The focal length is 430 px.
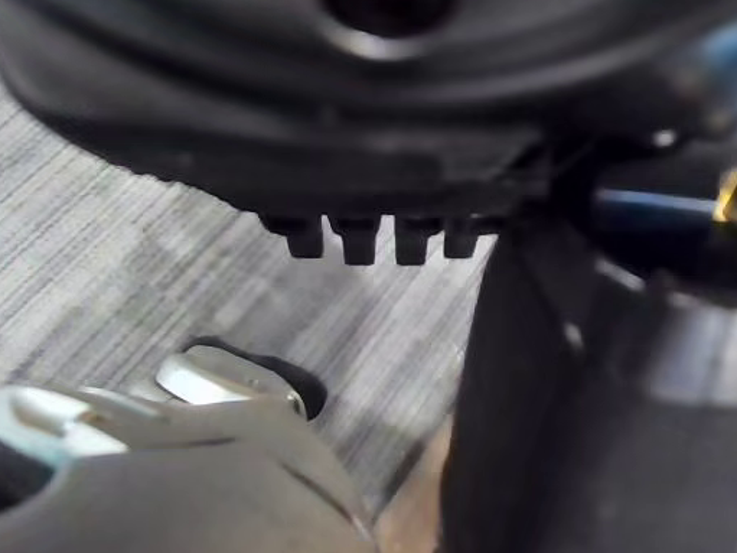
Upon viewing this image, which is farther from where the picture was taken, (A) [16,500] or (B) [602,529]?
(A) [16,500]

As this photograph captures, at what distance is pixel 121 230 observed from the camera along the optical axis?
0.558m

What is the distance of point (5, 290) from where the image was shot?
0.523 meters

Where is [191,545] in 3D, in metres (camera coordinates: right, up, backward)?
(-0.045, -0.069, -0.110)

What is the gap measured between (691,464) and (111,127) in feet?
0.246

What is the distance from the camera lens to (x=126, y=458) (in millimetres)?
133

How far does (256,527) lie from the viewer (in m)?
0.133

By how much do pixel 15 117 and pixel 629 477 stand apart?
2.293 feet

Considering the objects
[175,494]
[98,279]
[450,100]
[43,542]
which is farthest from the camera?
[98,279]

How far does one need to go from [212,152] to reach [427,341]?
0.630 meters

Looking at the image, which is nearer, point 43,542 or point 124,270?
point 43,542

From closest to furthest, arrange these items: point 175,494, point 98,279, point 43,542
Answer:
point 43,542 < point 175,494 < point 98,279

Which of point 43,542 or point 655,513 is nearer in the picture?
point 655,513

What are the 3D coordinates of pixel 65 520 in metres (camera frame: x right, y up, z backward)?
(-0.068, -0.055, -0.098)

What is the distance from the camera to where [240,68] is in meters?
0.045

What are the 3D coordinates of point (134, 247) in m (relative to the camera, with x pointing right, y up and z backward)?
(-0.298, 0.036, -0.561)

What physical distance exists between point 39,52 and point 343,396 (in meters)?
0.610

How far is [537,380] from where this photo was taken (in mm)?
50

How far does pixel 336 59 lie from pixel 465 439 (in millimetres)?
56

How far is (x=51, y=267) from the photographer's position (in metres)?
0.537

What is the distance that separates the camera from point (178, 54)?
4.4cm

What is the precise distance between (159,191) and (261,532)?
0.533m

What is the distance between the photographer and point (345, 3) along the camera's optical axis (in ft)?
0.133
